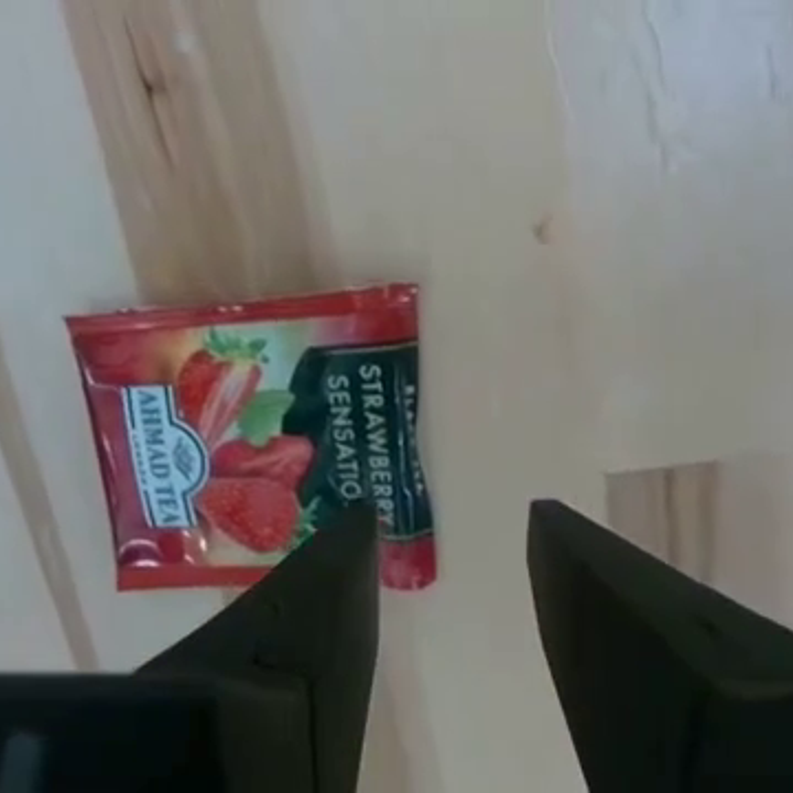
The lateral shift required before the jaws line up with the red strawberry sachet is forty millimetres to the left.
The along-axis distance from the fingertips to the red strawberry sachet works out to forty-five millimetres.
